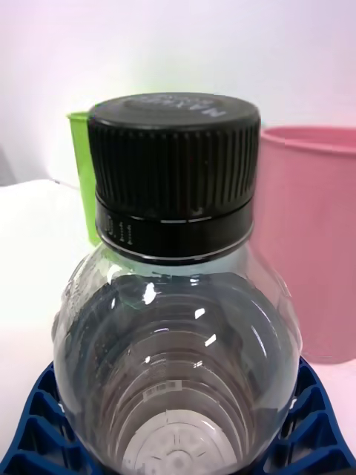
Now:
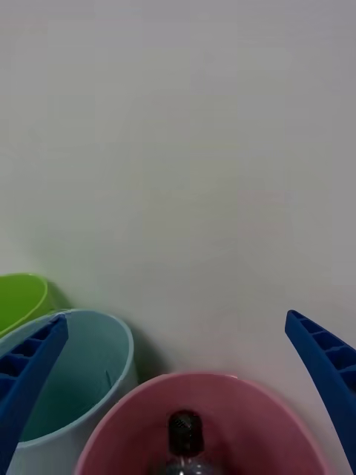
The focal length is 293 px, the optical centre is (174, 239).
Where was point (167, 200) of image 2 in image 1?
out of view
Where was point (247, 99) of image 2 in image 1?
out of view
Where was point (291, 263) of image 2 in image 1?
out of view
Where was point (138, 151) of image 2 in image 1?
out of view
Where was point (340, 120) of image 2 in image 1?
out of view
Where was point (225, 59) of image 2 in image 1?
out of view
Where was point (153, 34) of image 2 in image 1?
out of view
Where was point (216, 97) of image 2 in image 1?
out of view
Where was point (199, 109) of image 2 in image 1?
out of view
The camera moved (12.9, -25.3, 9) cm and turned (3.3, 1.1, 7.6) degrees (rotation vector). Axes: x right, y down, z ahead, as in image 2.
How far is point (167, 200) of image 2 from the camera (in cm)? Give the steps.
Match in image 1: out of view, so can't triangulate
Depth by eye: about 24.0 cm
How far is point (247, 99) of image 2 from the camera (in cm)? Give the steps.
Match in image 1: out of view, so can't triangulate
Depth by eye: about 17.3 cm
